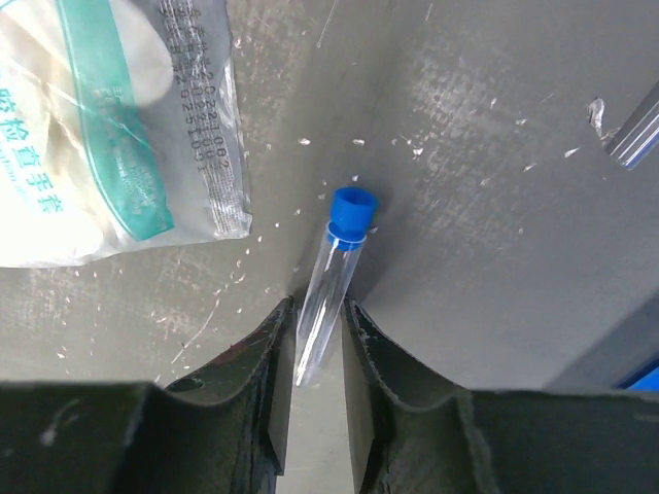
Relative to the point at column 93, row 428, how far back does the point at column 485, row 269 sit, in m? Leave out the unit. 0.108
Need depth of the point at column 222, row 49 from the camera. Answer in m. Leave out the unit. 0.105
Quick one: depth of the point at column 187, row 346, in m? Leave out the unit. 0.169
